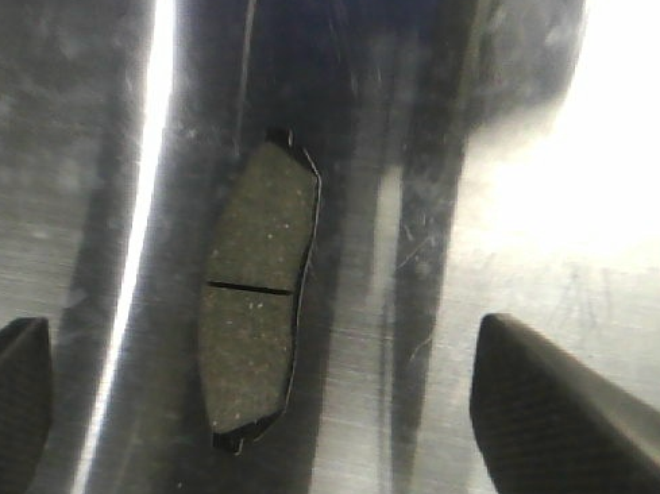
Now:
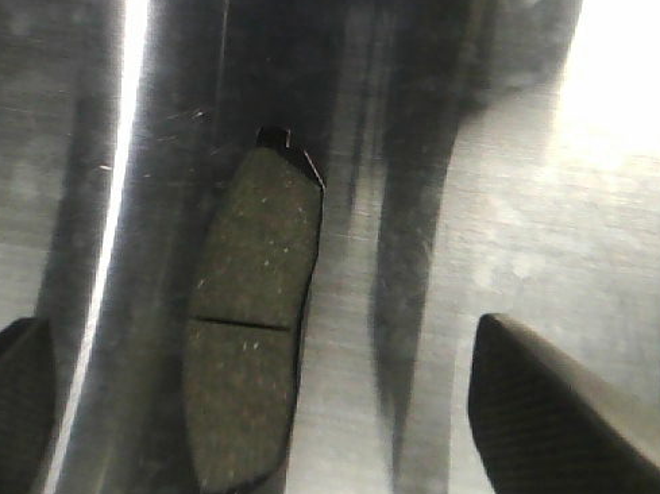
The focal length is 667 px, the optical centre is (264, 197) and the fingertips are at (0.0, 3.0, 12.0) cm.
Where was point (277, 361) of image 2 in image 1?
[278, 318]
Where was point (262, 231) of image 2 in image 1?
[267, 210]
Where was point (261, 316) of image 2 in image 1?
[264, 281]
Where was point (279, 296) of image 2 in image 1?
[280, 264]
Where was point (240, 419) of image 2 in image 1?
[246, 368]
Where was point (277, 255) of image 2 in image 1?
[279, 230]
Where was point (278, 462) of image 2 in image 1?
[279, 407]
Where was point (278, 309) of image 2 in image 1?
[279, 275]
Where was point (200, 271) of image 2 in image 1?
[214, 243]
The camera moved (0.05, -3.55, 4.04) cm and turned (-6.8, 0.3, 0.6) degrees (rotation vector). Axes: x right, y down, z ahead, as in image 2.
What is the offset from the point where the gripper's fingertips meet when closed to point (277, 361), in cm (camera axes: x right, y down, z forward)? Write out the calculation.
In image 1: (278, 318)
Lens distortion: small
Corrected for the turn = (278, 318) rotated by (6.8, -0.3, -0.6) degrees = (275, 237)
Disparity in y = 237 - 361 = -124 px
Pixels from centre = 237 - 197 = 40 px
Depth = (focal length * move down - pixels from centre * move ahead) / disparity = (667 * (-3.55) - 40 * 4.04) / (-124) = (-2367.85 - 161.6) / (-124) = -2529.45 / (-124) = 20.4 cm
Right of the camera = (x - centre x) * depth / focal length = (277 - 264) * 20.4 / 667 = 0.4 cm
Down from the camera = (y - centre y) * depth / focal length = (361 - 197) * 20.4 / 667 = 5.0 cm
Offset = (right, down, depth) - fingertips = (0.4, 5.0, 20.4) - (0.0, 3.0, 12.0) = (0.4, 2.0, 8.4) cm
Would the fingertips close on that exact spot? no
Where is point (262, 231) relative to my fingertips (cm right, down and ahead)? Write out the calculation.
In image 1: (267, 210)
Lens distortion: small
Corrected for the turn = (267, 210) rotated by (6.8, -0.3, -0.6) degrees = (263, 131)
Disparity in y = 131 - 231 = -100 px
Pixels from centre = 131 - 197 = -66 px
Depth = (focal length * move down - pixels from centre * move ahead) / disparity = (667 * (-3.55) - (-66) * 4.04) / (-100) = (-2367.85 - (-266.64)) / (-100) = -2101.21 / (-100) = 21.0 cm
Right of the camera = (x - centre x) * depth / focal length = (262 - 264) * 21.0 / 667 = -0.1 cm
Down from the camera = (y - centre y) * depth / focal length = (231 - 197) * 21.0 / 667 = 1.1 cm
Offset = (right, down, depth) - fingertips = (-0.1, 1.1, 21.0) - (0.0, 3.0, 12.0) = (-0.1, -1.9, 9.0) cm
Would the fingertips close on that exact spot? no
